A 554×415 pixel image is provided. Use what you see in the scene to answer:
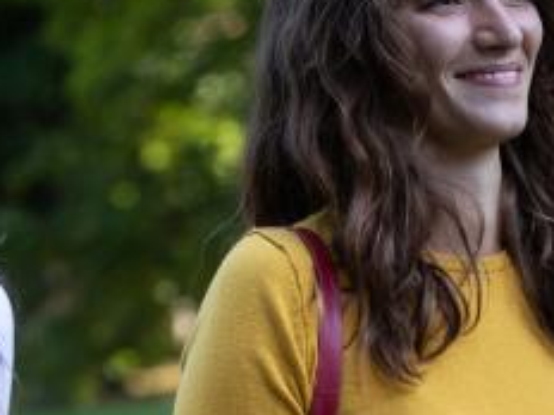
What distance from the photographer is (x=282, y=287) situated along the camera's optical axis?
2944mm

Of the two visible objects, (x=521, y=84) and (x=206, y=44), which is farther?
(x=206, y=44)

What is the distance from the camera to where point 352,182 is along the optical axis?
305 cm

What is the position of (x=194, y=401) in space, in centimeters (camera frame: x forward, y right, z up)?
(295, -10, -23)

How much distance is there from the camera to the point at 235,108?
576 inches

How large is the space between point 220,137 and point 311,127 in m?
12.6

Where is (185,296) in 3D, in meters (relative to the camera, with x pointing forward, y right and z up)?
(14.71, -0.54, -0.52)

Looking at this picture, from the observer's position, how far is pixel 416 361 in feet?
9.66

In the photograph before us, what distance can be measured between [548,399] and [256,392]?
14.6 inches

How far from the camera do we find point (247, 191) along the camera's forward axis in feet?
10.5

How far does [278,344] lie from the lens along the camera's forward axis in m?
2.91

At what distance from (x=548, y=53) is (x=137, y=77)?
10919 mm

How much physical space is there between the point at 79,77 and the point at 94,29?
90cm

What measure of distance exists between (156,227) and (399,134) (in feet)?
37.2

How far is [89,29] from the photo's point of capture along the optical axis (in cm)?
1324

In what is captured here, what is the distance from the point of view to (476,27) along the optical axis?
307 centimetres

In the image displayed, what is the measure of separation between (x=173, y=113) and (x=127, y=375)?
2.32 meters

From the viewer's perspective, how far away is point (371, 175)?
9.95 ft

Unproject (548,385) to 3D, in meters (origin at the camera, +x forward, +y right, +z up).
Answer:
(3.04, 0.33, -0.21)
